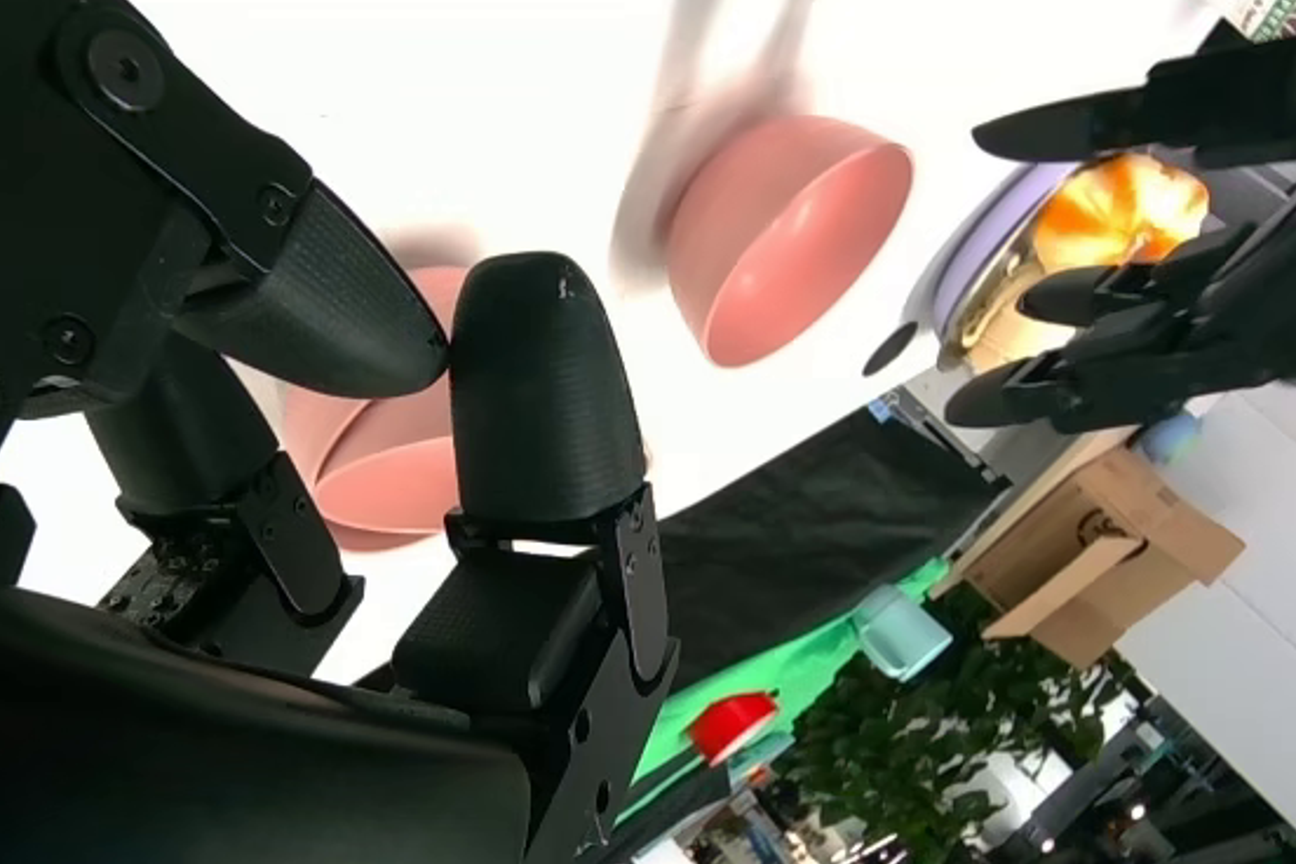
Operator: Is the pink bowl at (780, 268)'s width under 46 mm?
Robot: No.
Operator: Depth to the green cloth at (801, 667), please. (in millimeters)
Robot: Approximately 1087 mm.
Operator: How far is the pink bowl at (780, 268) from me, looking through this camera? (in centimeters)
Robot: Approximately 43.9 cm.
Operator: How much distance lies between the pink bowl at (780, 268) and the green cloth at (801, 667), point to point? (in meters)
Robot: Approximately 0.730 m.
